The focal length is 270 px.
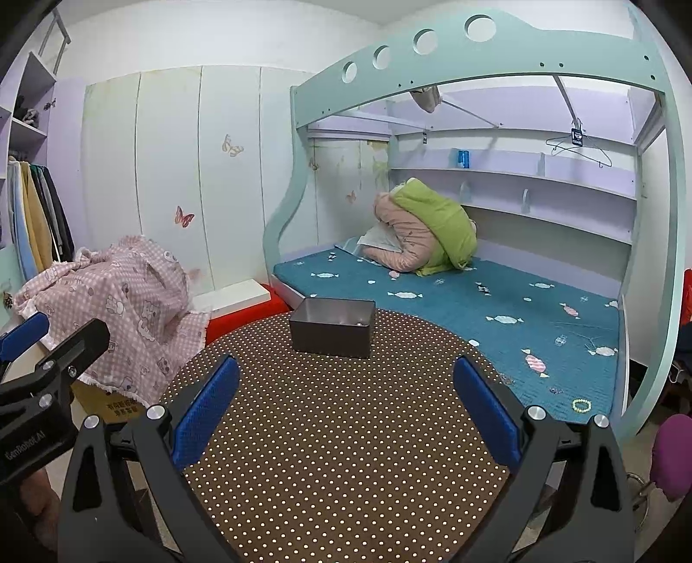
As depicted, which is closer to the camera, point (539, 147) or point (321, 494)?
point (321, 494)

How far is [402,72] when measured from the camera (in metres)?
0.786

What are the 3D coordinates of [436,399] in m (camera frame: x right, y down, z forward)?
(0.132, 0.171, 0.349)

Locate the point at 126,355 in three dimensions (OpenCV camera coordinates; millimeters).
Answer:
(-755, 251, 660)

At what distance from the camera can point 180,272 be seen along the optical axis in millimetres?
1159

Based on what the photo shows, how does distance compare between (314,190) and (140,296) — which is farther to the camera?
(314,190)

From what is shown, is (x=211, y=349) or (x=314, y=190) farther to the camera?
(x=314, y=190)

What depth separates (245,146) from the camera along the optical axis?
1.411m

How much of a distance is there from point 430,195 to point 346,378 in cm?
140.6

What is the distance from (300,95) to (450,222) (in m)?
1.225

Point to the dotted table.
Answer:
(337, 433)

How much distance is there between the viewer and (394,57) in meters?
0.778

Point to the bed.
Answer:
(476,312)

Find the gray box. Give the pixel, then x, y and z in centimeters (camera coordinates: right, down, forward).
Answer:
(332, 326), at (-2.3, 7.3, 43.7)

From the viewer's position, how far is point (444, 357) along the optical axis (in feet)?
1.432

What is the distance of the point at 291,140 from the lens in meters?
1.573

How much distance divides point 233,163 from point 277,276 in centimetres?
77.2

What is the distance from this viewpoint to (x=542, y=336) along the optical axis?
33.24 inches

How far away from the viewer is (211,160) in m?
1.316

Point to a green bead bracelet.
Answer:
(581, 405)

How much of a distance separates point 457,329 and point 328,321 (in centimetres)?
72.8
